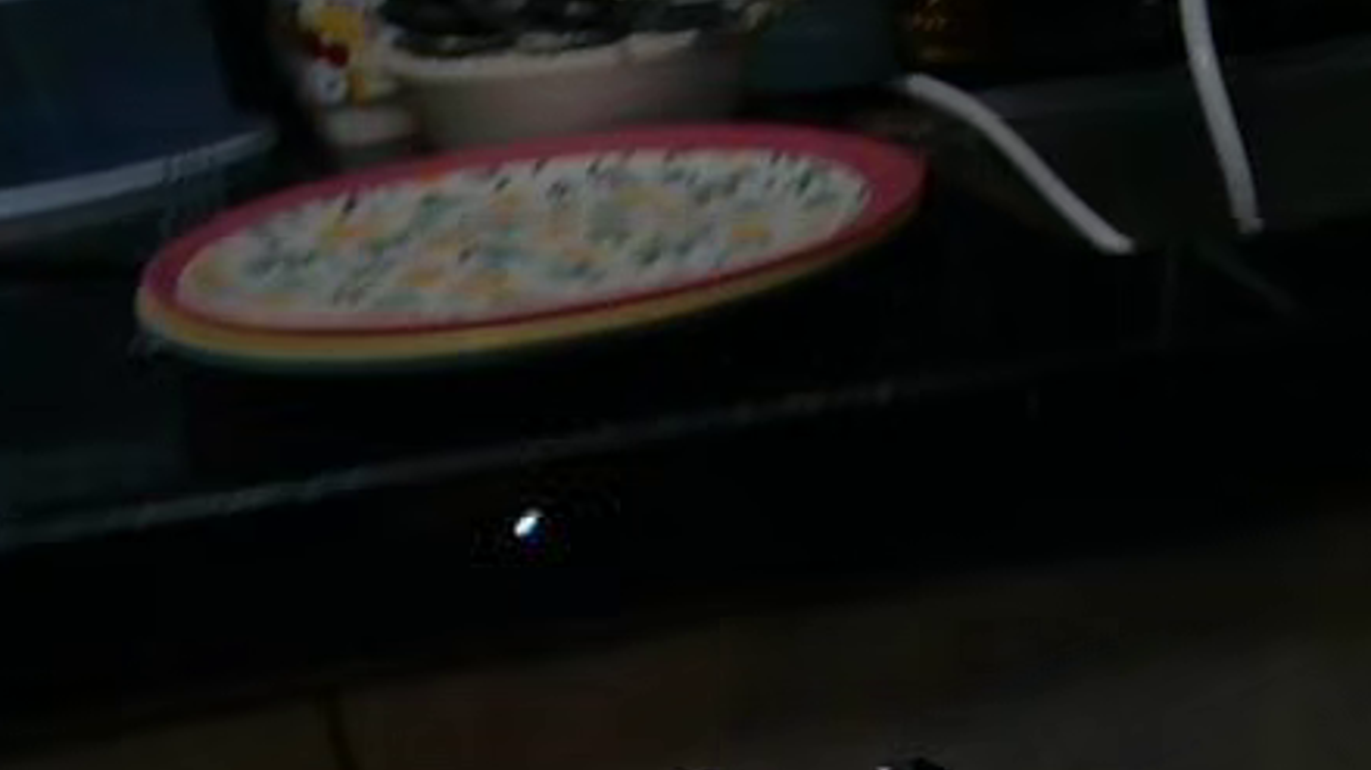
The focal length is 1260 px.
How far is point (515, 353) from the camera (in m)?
0.26
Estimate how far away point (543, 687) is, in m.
0.30
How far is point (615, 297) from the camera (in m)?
0.26
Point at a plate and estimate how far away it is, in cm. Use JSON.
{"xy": [518, 229], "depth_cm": 37.4}
